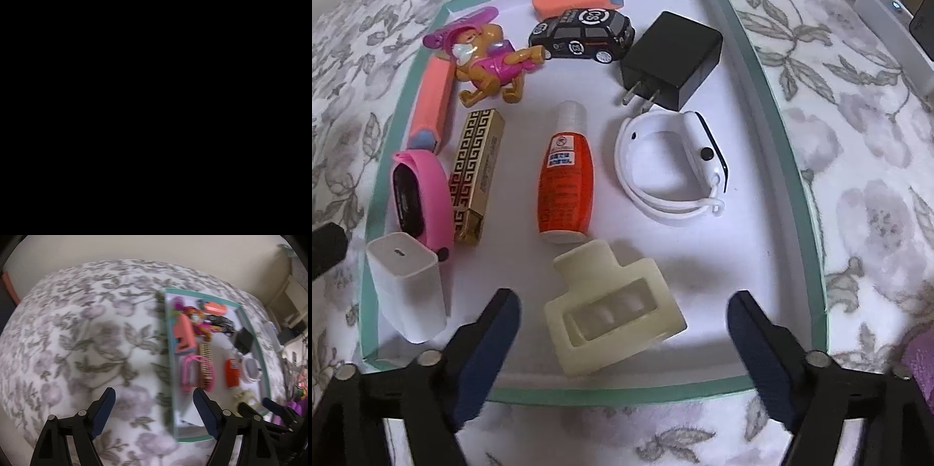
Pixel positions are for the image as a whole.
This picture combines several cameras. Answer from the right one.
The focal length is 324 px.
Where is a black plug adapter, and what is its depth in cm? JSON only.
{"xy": [675, 61], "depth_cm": 15.9}
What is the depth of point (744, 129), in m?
0.170
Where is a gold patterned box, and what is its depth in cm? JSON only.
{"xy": [475, 177], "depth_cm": 16.2}
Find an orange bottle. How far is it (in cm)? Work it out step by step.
Pixel: (565, 187)
Edges: (540, 171), (594, 174)
Apparent span = sqrt((594 - 540)^2 + (174 - 171)^2) = 54 px
True span ≈ 2.7 cm
Depth = focal length * true span / apparent span = 324 * 2.7 / 54 = 16.2 cm
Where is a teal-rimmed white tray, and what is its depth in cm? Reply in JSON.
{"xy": [755, 202], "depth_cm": 15.5}
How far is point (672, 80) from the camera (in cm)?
15.7
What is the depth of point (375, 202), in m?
0.155
